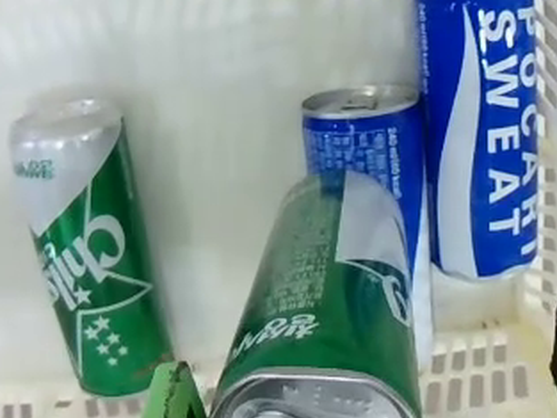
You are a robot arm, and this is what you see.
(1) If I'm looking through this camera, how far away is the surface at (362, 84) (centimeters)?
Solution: Looks like 29.6 centimeters.
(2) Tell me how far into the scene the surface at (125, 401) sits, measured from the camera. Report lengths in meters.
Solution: Estimated at 0.327 meters.
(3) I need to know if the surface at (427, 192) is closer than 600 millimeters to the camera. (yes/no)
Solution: yes
